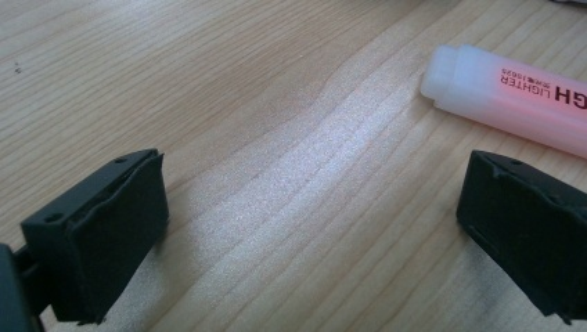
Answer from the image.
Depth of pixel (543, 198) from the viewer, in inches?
2.4 inches.
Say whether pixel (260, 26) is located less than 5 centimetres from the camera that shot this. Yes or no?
No.
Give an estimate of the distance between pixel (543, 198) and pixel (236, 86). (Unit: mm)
98 millimetres.
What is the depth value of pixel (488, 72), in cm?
10.1 centimetres.
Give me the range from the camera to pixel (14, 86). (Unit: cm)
11.4 centimetres.
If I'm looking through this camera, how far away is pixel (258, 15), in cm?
13.0 centimetres.
